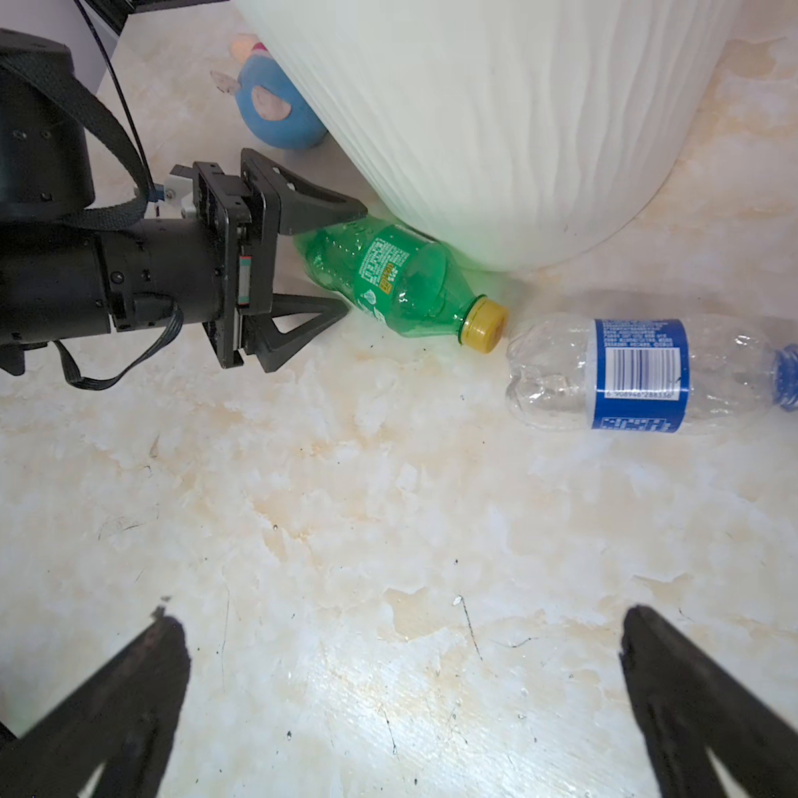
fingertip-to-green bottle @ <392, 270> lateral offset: 0.3 cm to the left
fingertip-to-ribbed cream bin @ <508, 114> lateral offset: 4.3 cm to the right
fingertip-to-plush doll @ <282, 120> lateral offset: 9.1 cm to the left
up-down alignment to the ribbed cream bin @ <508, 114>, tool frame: 9.5 cm up
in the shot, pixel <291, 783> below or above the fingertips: below
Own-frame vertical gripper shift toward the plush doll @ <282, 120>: up
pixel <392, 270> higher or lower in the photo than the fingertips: higher
